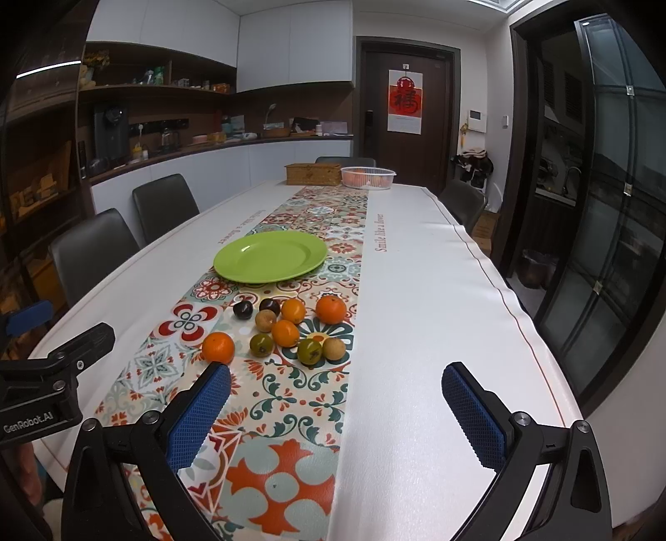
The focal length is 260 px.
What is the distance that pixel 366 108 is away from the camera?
204.1cm

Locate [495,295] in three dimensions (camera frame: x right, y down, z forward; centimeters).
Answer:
(28.3, 1.6, 39.7)

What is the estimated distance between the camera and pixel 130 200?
0.870 metres

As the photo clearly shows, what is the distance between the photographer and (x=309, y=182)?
1.143 m

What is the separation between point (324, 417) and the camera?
22.3cm

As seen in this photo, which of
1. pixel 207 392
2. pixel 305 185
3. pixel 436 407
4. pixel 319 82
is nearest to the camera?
pixel 207 392

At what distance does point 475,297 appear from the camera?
0.395 meters

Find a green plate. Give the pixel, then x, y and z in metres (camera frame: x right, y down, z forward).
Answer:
[270, 256], at (-0.131, -0.060, 0.495)

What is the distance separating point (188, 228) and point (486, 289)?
80.0cm

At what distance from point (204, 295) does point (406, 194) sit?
3.061 feet

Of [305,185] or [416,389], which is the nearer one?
[416,389]

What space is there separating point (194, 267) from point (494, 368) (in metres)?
0.550

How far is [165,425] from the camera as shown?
59 mm

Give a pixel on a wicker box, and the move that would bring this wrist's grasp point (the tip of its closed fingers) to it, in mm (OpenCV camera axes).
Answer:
(313, 174), offset (-113, -564, 993)

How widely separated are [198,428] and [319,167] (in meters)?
1.193

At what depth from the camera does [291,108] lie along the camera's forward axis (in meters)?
1.941

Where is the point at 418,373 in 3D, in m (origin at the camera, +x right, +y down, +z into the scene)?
(0.093, 0.098, 0.269)

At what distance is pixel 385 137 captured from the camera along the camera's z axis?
2.174 m

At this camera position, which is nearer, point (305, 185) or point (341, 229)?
point (341, 229)
